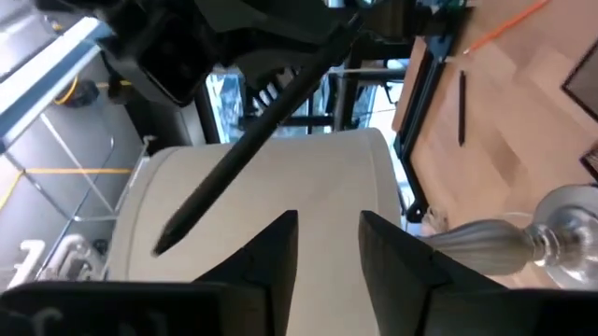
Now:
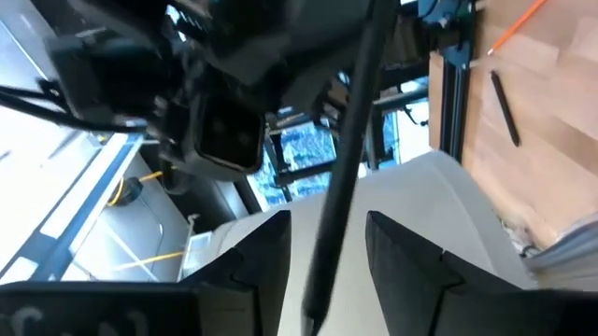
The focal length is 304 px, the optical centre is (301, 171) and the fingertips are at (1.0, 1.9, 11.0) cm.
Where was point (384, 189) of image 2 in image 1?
[315, 153]
